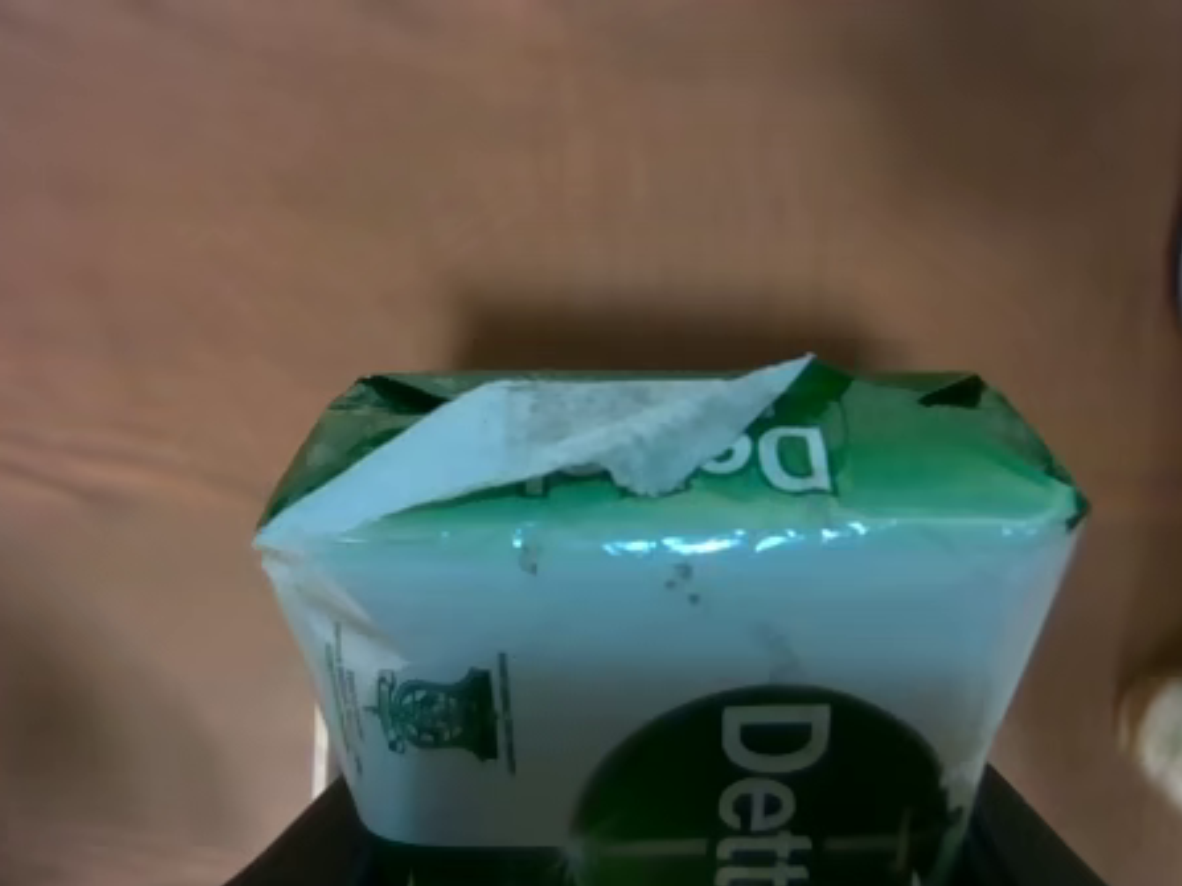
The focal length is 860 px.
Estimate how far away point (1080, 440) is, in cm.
37.6
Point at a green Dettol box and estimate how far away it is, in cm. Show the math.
Pixel: (665, 596)
Opposite edges: (309, 659), (1031, 651)
Size in pixels = √((1031 − 309)² + (659 − 651)²) = 722 px
Physical size ≈ 5.2 cm
Depth = focal length × physical size ÷ size in pixels = 860 × 5.2 ÷ 722 = 6.2 cm
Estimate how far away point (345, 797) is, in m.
0.072
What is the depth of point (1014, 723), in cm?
38.3
